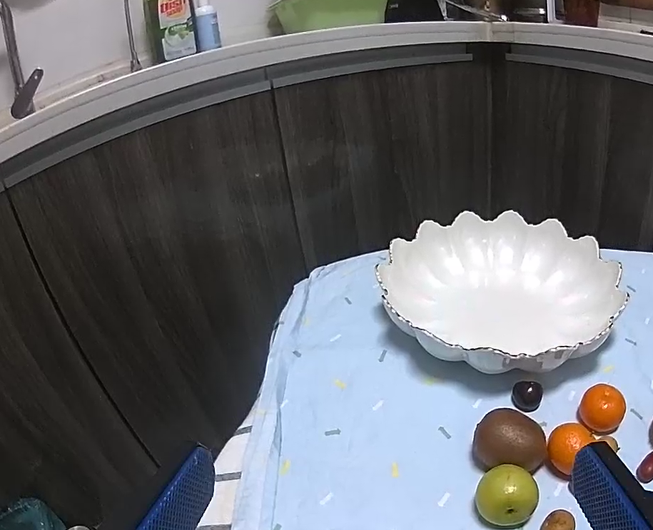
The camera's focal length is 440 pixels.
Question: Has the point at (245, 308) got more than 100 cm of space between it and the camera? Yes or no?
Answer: no

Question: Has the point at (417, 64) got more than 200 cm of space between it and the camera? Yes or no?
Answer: no

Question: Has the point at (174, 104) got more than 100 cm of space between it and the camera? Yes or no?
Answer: no

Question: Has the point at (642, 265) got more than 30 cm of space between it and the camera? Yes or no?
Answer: yes

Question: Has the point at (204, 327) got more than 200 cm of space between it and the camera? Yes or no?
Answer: no

